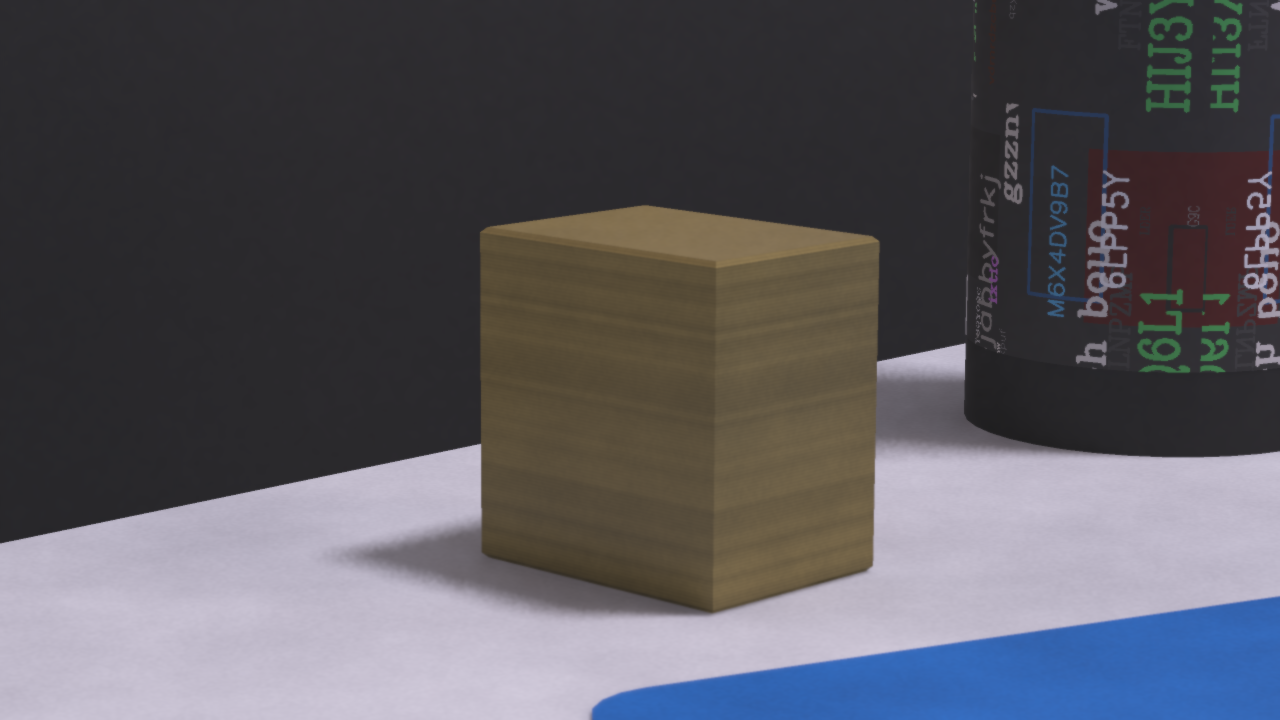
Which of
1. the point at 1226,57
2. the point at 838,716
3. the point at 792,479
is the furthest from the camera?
the point at 1226,57

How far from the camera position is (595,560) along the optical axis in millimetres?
465

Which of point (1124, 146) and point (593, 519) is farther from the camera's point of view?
point (1124, 146)

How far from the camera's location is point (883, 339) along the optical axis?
917 millimetres

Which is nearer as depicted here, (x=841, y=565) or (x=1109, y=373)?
(x=841, y=565)

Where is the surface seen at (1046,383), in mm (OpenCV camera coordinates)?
(71, 4, 560)

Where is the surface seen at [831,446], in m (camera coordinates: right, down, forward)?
(0.028, 0.013, 0.464)

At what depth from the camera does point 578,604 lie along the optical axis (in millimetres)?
456

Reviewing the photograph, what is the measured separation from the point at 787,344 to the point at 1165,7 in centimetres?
12.4

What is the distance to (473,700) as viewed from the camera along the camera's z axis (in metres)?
0.41

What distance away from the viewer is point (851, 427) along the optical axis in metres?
0.47

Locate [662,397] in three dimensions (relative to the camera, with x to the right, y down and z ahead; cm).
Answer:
(0.3, 0.5, 45.1)

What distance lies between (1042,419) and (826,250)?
11.6cm

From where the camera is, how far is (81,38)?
0.70 metres

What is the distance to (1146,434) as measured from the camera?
554mm

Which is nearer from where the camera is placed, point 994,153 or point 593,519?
point 593,519

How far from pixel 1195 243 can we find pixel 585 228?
0.13 m

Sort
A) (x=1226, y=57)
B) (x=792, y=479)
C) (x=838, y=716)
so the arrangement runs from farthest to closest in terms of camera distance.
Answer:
(x=1226, y=57) > (x=792, y=479) > (x=838, y=716)

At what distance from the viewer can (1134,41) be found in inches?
21.34

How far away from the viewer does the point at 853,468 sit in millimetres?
469

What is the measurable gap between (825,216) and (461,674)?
19.01 inches

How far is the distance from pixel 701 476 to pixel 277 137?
0.32 meters

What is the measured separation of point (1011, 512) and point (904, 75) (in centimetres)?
40.9
